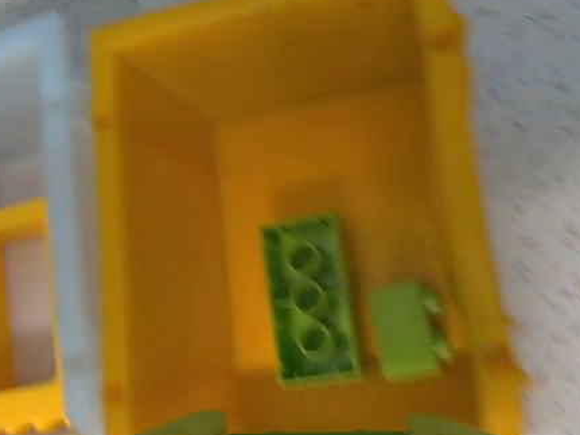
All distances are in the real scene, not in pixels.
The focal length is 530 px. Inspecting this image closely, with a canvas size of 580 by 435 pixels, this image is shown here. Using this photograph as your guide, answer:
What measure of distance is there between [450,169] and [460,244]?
0.02 metres

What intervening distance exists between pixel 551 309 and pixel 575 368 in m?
0.02

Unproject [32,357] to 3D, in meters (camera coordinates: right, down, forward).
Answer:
(-0.126, 0.069, 0.258)

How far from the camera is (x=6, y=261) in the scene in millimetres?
271

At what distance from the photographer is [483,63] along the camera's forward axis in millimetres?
223

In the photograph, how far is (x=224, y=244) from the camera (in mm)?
237

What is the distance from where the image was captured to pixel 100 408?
0.16 m

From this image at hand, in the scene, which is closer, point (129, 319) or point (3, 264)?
point (129, 319)

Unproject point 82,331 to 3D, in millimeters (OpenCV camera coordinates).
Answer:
(-66, 37, 169)

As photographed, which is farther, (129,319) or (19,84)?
(19,84)

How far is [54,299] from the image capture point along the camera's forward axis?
0.570 ft

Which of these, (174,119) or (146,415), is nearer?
(146,415)

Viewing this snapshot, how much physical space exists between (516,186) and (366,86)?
7.5 cm

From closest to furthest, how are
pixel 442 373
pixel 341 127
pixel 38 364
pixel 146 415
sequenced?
pixel 146 415
pixel 442 373
pixel 341 127
pixel 38 364

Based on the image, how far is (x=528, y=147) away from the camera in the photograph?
21.1 centimetres

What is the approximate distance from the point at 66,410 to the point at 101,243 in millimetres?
54

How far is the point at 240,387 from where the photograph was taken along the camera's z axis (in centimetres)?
22.5

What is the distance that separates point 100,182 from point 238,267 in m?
0.08

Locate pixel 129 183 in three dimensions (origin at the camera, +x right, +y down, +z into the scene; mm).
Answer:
(-53, -11, 179)

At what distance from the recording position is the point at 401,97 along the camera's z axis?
0.23 metres

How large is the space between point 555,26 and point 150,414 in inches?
8.49

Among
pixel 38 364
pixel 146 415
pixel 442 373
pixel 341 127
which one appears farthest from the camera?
pixel 38 364

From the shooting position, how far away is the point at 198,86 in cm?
21.0
